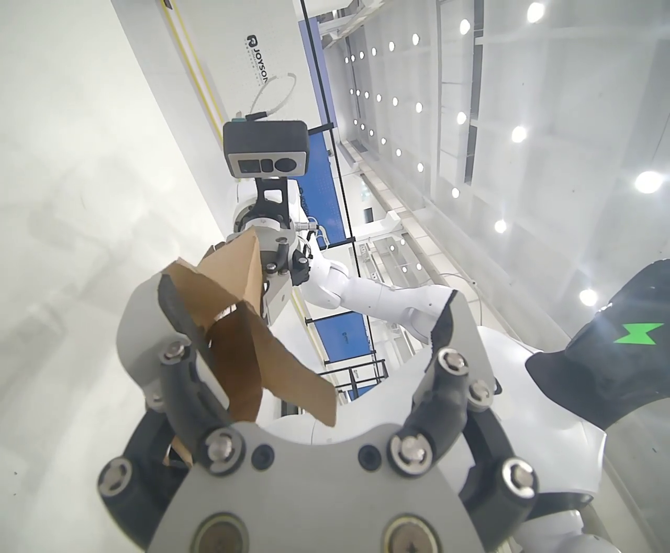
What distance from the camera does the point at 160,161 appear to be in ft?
1.59

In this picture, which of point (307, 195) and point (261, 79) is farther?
point (307, 195)

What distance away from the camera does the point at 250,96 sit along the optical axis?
2.42m

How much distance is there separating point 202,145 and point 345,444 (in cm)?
263.5

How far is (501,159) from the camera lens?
3925 millimetres

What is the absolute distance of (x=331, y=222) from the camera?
333.8 centimetres

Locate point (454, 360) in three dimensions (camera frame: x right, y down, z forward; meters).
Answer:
(0.043, 0.025, 0.079)

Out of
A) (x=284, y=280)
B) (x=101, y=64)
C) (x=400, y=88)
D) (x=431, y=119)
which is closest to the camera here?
(x=284, y=280)

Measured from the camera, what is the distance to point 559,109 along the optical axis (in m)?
2.86

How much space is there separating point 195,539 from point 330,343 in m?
4.66

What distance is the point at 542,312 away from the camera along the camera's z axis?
152.93 inches

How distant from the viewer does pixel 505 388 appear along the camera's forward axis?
13.82 inches

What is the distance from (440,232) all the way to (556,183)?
103.30 inches

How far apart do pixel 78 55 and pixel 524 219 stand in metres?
5.02

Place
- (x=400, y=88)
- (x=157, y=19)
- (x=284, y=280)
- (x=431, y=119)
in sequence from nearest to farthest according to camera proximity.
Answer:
(x=284, y=280)
(x=157, y=19)
(x=431, y=119)
(x=400, y=88)

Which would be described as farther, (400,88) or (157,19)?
(400,88)

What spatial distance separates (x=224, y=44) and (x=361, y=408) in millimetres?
3090

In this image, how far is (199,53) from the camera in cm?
219.7

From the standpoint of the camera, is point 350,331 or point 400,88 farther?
point 400,88

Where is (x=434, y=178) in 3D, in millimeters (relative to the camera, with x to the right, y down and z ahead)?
(2505, -2246, 5390)

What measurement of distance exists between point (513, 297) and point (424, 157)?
3.58 m

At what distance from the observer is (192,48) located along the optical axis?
216.4 centimetres

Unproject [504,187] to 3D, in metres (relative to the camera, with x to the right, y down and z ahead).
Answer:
(3.059, -1.559, 4.018)
